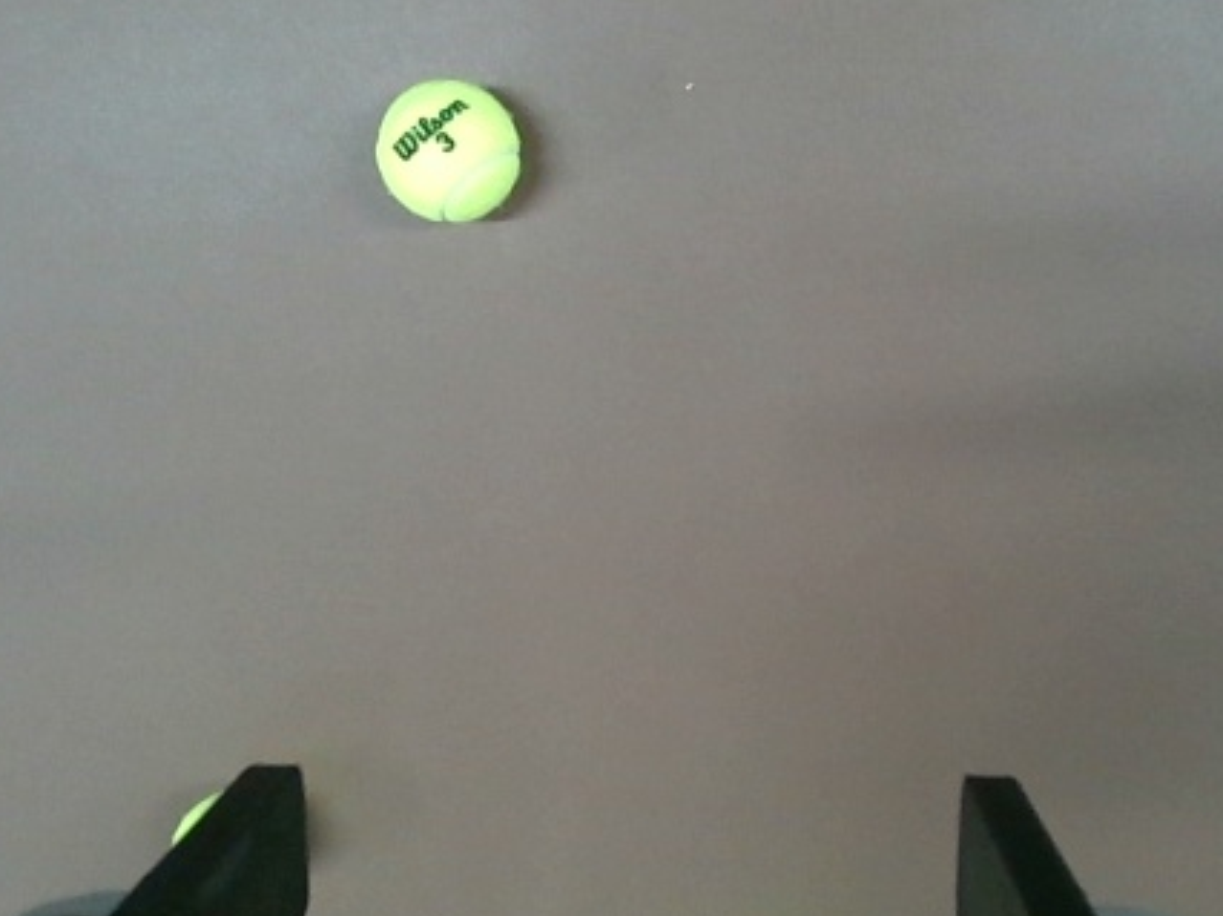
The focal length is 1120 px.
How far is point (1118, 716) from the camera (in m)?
0.655
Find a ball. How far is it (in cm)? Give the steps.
Position in the image: (449, 147)
Endpoints: (377, 150), (518, 150)
Size in the image = 518 - 377 = 141 px
True size ≈ 6.6 cm
Depth = focal length · true size / size in the image = 1120 · 6.6 / 141 = 52.4 cm
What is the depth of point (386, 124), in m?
0.530
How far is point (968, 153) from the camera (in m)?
0.580
